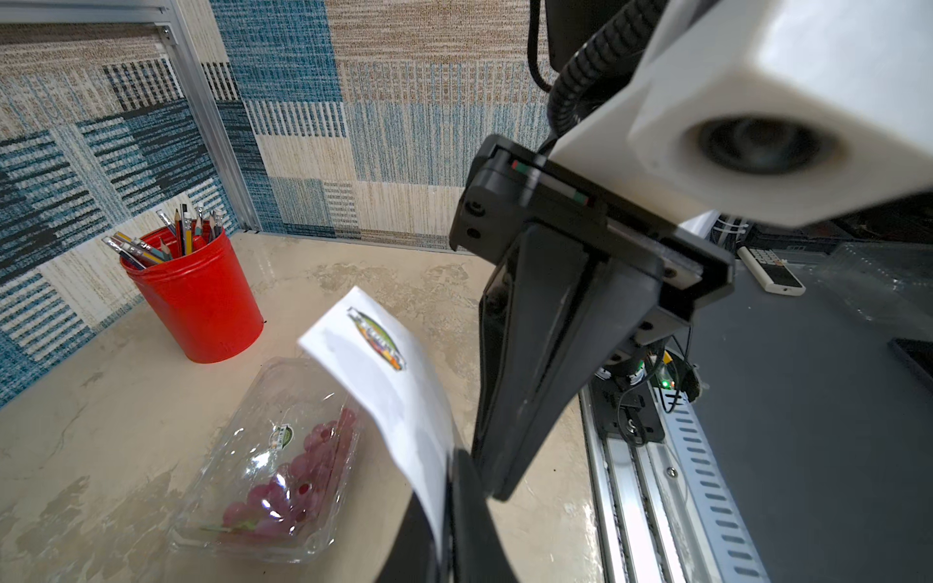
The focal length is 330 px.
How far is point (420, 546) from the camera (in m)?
0.064
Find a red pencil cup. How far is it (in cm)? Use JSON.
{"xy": [196, 288], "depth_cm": 39.5}
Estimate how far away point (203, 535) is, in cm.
29.8
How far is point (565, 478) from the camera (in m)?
0.335
